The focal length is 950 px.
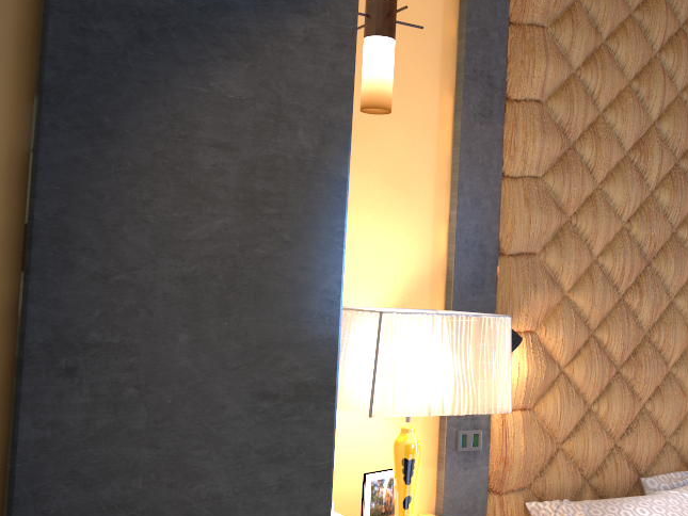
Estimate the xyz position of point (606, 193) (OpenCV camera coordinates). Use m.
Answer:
(1.05, -0.26, 3.73)

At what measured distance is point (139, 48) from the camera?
1.67 metres

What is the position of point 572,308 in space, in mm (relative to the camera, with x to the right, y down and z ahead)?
(885, 197, 3624)

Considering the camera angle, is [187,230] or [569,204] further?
[569,204]

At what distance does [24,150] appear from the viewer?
1.62 metres

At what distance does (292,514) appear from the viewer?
181cm

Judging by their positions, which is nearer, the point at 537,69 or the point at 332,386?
the point at 332,386

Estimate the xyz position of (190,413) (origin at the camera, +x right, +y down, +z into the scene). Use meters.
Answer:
(-0.27, 0.28, 1.71)

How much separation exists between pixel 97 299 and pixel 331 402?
489 millimetres

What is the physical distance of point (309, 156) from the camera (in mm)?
1822

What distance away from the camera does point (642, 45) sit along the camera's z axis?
3790 mm

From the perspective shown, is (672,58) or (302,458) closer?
(302,458)

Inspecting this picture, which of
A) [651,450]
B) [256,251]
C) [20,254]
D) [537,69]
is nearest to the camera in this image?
[20,254]

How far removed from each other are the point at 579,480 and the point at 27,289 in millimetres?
2628

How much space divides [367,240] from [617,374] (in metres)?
1.23

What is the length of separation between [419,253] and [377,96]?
992 millimetres

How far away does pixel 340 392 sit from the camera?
9.19ft

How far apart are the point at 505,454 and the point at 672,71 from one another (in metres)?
1.76

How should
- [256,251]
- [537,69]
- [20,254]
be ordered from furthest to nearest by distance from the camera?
1. [537,69]
2. [256,251]
3. [20,254]

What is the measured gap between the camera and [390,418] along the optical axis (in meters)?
3.34

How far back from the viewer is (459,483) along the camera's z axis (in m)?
3.41

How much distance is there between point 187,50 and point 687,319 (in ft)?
9.51

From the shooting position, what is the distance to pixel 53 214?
63.2 inches
